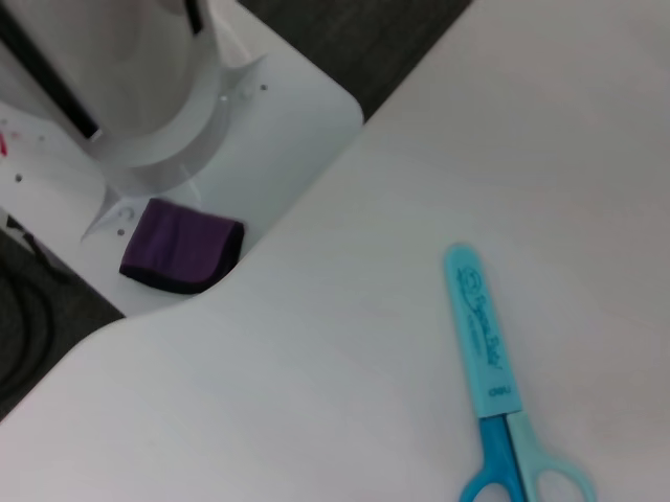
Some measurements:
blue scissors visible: Yes.
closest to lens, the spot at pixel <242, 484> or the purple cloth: The spot at pixel <242, 484>.
